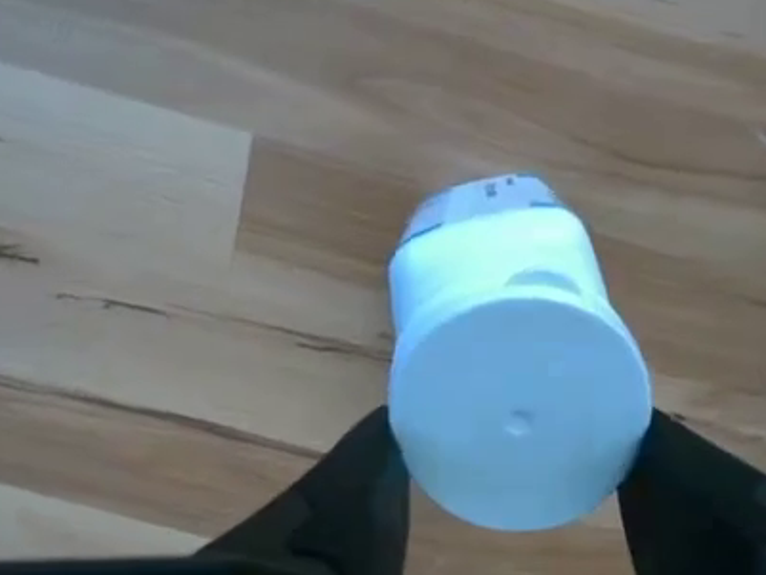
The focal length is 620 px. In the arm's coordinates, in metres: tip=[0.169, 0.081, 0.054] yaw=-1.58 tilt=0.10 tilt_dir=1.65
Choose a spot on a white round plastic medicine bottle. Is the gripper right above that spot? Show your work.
White round plastic medicine bottle: at (518, 383)
Where the gripper would land: (514, 430)
Error right in the picture ≈ 0.000 m
Error up in the picture ≈ 0.016 m
Picture right, in the arm's axes = (cos(yaw), sin(yaw)) = (cos(-1.58), sin(-1.58)) = (-0.009, -1.000)
Picture up, in the arm's axes = (-sin(yaw), cos(yaw)) = (1.000, -0.009)
Move = error right * picture right + error up * picture up = 0.000 * (-0.009, -1.000) + 0.016 * (1.000, -0.009) = (0.016, 0.000) m
Goal = tip + move = (0.169, 0.081) + (0.016, 0.000) = (0.185, 0.081) m
Length of the move = sqrt(0.016^2 + 0.000^2) = 0.016 m
Lined up (within 0.02 m)? 0.016 < 0.02, so yes
